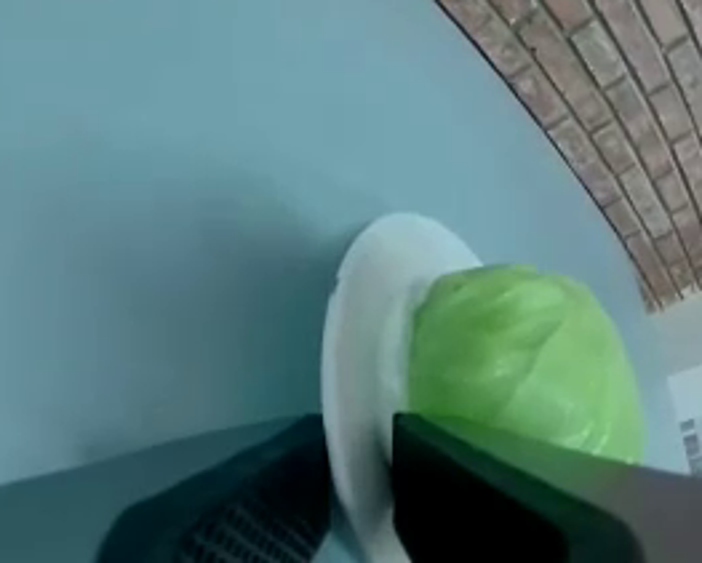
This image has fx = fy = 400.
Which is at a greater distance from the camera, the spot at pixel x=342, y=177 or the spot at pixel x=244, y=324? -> spot at pixel x=342, y=177
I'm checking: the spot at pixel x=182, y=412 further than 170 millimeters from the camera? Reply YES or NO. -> NO
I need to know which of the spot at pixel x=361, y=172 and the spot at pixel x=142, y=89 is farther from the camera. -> spot at pixel x=361, y=172
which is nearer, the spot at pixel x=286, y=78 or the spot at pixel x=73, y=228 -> spot at pixel x=73, y=228
